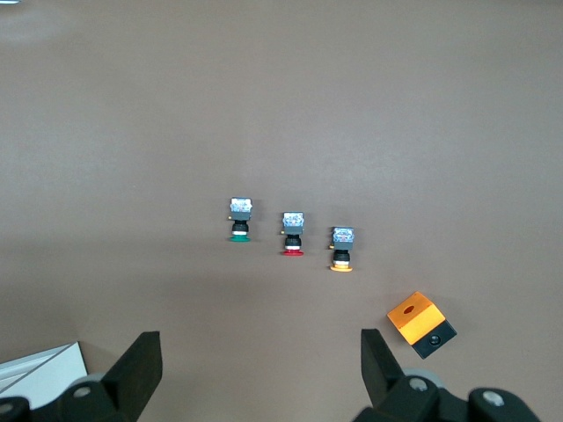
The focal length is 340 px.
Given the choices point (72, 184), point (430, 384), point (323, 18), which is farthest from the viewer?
point (72, 184)

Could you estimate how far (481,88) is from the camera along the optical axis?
1.936 feet

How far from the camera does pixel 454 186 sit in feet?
1.98

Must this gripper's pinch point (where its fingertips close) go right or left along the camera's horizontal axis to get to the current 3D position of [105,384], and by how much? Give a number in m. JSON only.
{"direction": "left", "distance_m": 0.049}

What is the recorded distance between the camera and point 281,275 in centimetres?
62.7

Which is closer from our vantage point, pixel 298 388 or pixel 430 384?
pixel 430 384

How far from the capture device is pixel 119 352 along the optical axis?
64.7 centimetres

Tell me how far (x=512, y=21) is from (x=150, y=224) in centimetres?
73.2

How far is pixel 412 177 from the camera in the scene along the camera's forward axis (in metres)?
0.60

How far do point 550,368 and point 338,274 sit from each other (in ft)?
1.39

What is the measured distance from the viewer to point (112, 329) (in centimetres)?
64.5

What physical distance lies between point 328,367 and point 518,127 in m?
0.55

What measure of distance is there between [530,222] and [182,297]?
64.5cm

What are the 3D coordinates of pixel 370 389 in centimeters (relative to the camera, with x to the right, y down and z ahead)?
(3.4, 6.9, 13.2)

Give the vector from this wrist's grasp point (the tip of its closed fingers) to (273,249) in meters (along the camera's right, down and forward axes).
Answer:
(-0.008, 0.008, 0.460)

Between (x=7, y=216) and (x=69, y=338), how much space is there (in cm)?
26.0

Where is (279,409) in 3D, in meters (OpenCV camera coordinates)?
(-0.008, 0.376, 0.645)

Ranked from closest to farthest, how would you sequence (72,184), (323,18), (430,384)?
(430,384), (323,18), (72,184)

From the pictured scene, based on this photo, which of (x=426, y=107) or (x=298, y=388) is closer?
(x=426, y=107)

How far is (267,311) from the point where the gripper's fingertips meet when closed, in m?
0.48

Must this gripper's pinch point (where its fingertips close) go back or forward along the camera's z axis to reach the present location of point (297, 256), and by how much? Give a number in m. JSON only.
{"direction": "forward", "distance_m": 0.434}

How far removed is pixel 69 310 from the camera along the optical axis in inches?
25.42

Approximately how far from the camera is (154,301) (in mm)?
639

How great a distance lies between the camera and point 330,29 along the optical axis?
1.948ft

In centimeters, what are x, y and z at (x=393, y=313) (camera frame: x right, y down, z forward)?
(19.7, 18.1, 60.8)

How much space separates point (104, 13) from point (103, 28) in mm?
26
